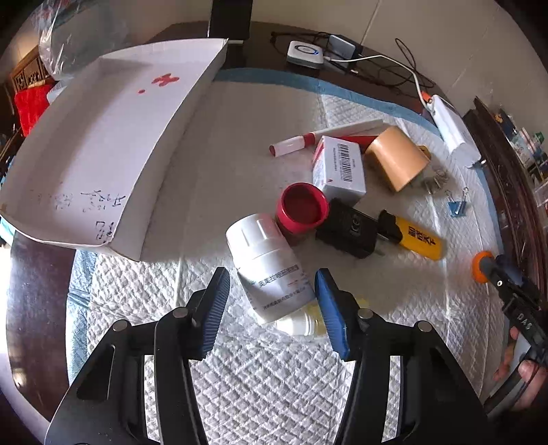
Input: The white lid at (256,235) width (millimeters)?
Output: Looks like 30 mm.
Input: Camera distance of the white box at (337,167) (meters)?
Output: Its depth is about 0.143 m.
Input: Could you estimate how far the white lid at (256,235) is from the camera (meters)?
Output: About 0.111 m.
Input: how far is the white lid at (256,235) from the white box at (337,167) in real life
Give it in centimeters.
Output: roughly 7.9 cm
